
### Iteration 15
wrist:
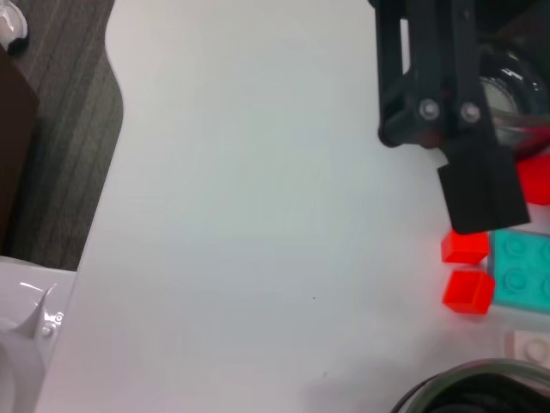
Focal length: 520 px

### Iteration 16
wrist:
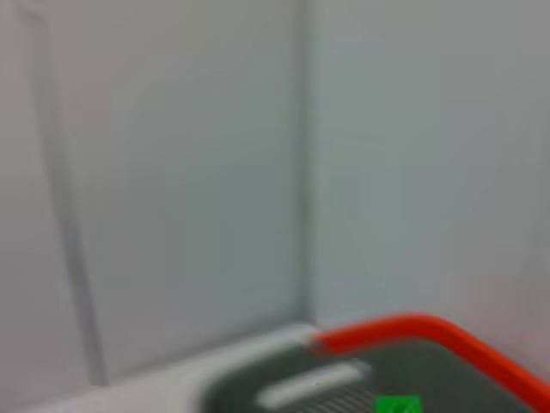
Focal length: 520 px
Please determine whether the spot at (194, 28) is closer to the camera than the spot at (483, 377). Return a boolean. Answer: false
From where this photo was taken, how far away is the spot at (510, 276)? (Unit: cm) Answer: Approximately 49.8 cm.
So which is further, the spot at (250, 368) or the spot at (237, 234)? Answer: The spot at (237, 234) is the farther one.
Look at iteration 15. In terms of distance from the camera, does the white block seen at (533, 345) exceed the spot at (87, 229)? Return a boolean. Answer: false
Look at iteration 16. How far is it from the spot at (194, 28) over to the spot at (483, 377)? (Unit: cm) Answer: It's about 47.9 cm.
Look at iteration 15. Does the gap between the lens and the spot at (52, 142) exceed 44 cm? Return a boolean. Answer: true
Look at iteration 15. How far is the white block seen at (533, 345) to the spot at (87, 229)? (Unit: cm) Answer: Around 94.4 cm.
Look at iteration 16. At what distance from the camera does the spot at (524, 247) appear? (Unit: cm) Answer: The depth is 47.7 cm.
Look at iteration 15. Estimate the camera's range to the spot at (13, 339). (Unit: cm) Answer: The depth is 66.5 cm.
